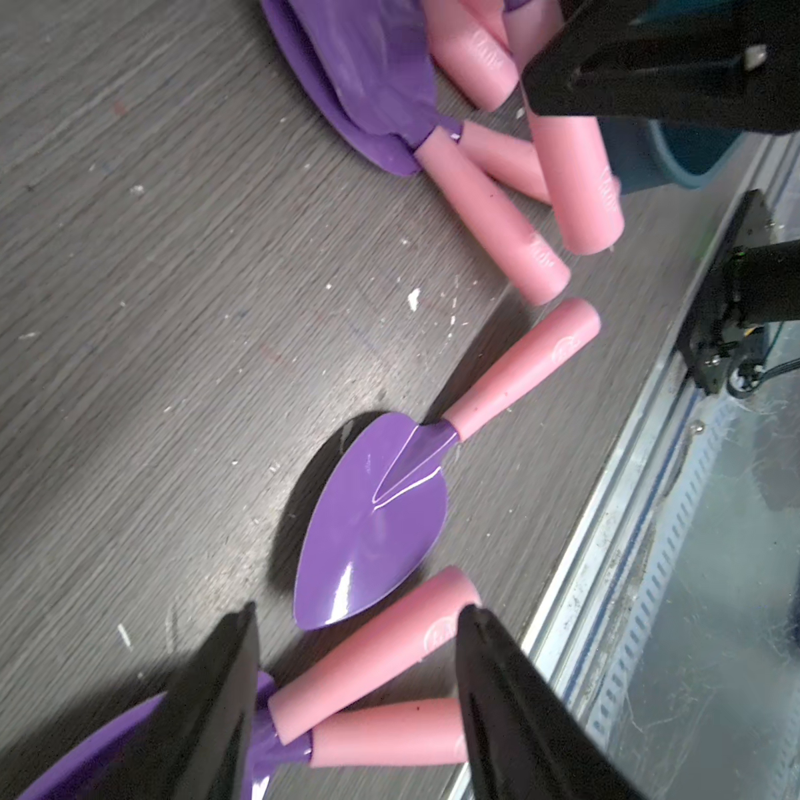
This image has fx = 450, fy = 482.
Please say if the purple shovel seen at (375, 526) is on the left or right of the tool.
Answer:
Right
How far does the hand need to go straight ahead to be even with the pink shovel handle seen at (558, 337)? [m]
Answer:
Roughly 0.160 meters
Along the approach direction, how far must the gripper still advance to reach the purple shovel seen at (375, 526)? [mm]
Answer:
Roughly 100 millimeters
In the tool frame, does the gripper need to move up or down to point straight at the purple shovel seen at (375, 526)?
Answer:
Down
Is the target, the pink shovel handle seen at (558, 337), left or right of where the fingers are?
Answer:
Right
